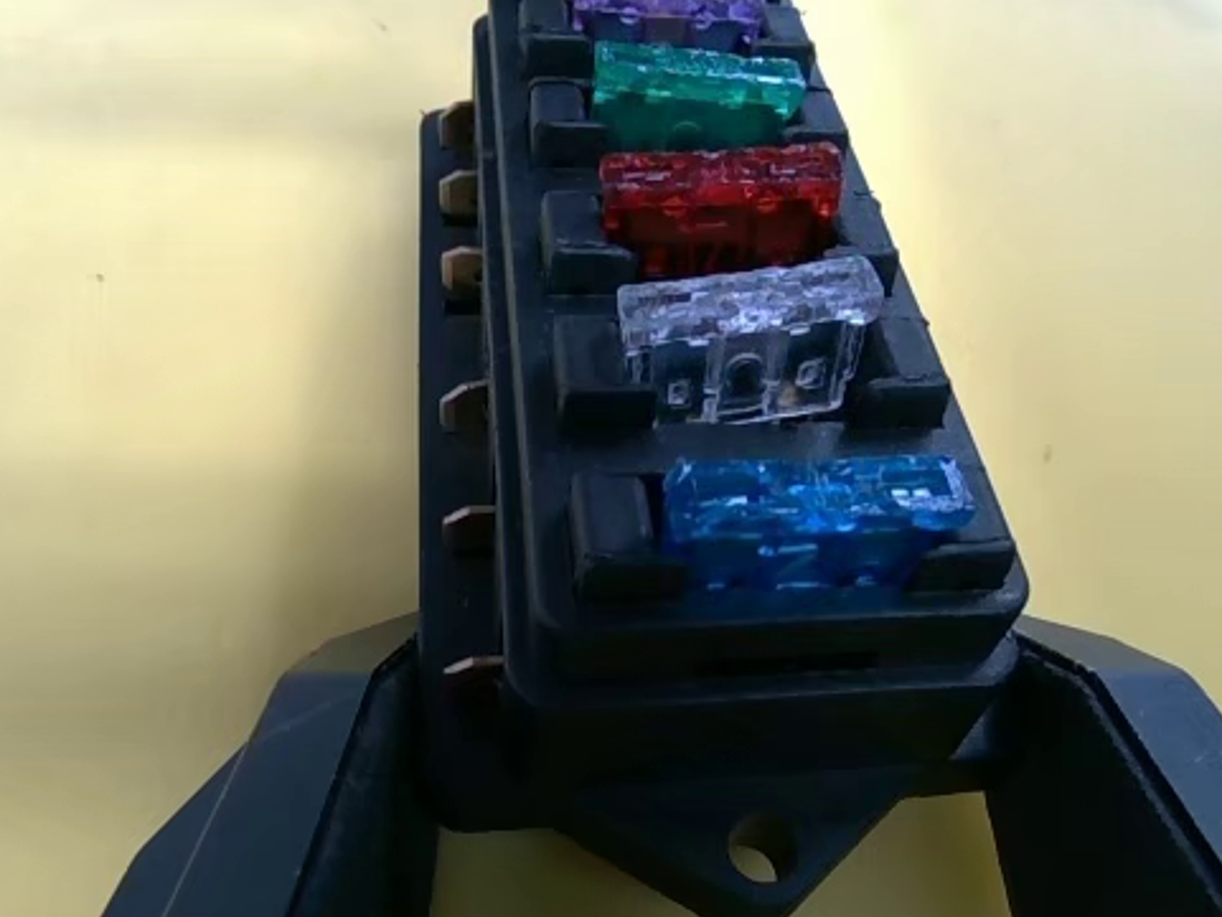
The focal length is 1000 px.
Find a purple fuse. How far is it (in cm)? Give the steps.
Location: (623, 6)
Opposite edges: (575, 0), (762, 17)
Apparent size = √((762 - 575)² + (17 - 0)²) = 188 px
Real size ≈ 2.0 cm
Depth = focal length × real size / apparent size = 1000 × 2.0 / 188 = 10.6 cm
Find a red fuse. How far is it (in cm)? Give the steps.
Location: (697, 212)
Opposite edges: (602, 217), (836, 205)
Apparent size = √((836 - 602)² + (217 - 205)²) = 234 px
Real size ≈ 2.1 cm
Depth = focal length × real size / apparent size = 1000 × 2.1 / 234 = 9.0 cm
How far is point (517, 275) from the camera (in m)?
0.087
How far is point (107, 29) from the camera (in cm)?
16.2
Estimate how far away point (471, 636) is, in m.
0.081
